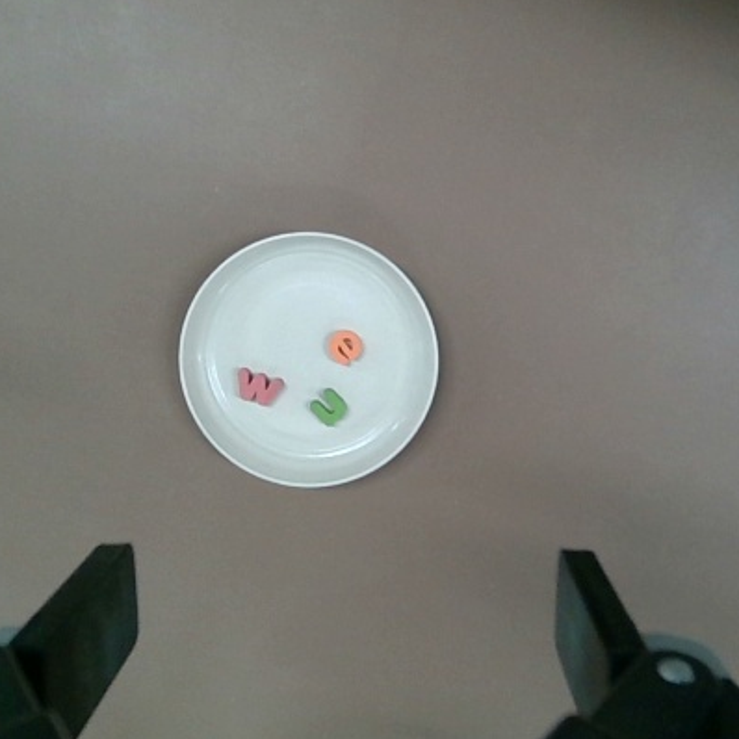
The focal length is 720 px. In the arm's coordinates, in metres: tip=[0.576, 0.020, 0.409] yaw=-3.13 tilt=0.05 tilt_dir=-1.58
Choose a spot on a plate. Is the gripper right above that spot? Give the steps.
Plate: at (290, 292)
Spot straight below the gripper: (381, 346)
Gap right in the image ≈ -0.072 m
Gap up in the image ≈ 0.043 m
Image right, in the arm's axes = (cos(yaw), sin(yaw)) = (cos(-3.13), sin(-3.13)) = (-1.000, -0.012)
Image up, in the arm's axes = (-sin(yaw), cos(yaw)) = (0.012, -1.000)
Move = gap right · image right + gap up · image up = -0.072 · (-1.000, -0.012) + 0.043 · (0.012, -1.000) = (0.073, -0.042) m
Goal = tip + move = (0.576, 0.020) + (0.073, -0.042) = (0.649, -0.022) m
Length of the move = √(0.073² + (-0.042)²) = 0.084 m
Lined up (within 0.02 m)? 0.084 ≥ 0.02, so no
